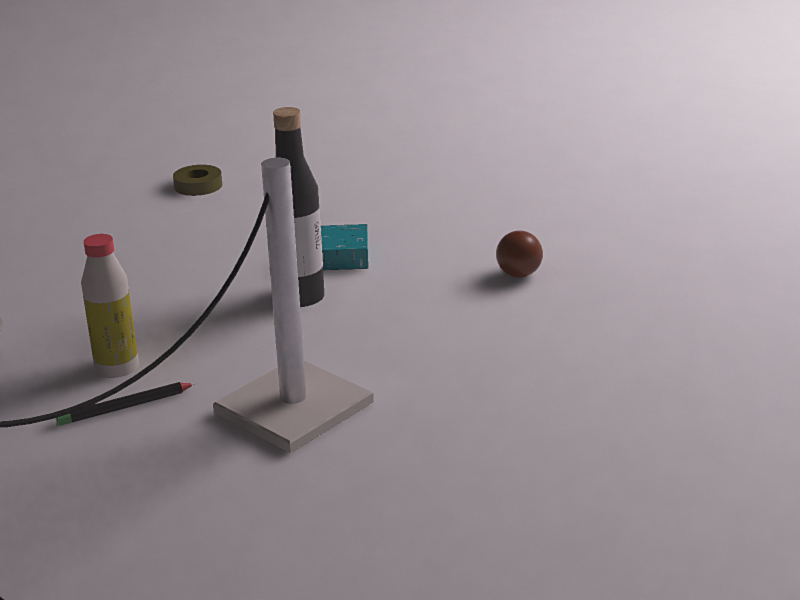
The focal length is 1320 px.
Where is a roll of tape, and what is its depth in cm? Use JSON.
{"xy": [197, 180], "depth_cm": 183.7}
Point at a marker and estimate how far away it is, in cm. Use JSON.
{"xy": [124, 402], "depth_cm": 135.2}
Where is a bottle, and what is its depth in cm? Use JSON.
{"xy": [108, 309], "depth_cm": 137.4}
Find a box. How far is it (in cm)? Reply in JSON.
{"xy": [344, 246], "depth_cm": 161.9}
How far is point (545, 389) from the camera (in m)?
1.370
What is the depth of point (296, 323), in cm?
129.2
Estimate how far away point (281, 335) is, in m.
1.295
